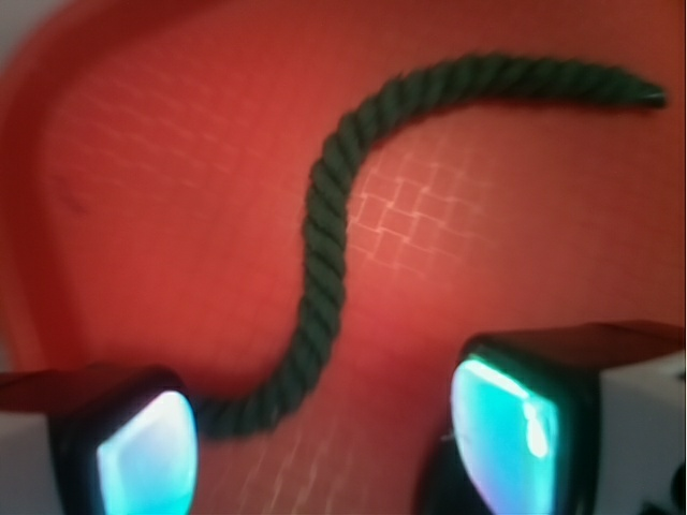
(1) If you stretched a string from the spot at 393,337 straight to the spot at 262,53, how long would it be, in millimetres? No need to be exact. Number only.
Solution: 99
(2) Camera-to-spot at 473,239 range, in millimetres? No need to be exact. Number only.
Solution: 106
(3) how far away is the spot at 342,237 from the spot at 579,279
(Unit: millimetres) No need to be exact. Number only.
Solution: 73
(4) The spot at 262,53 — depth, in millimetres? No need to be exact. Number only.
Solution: 112
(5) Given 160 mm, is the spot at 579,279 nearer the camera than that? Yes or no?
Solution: Yes.
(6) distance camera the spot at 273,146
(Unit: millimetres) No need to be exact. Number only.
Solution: 111
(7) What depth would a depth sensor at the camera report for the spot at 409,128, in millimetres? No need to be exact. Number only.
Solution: 108
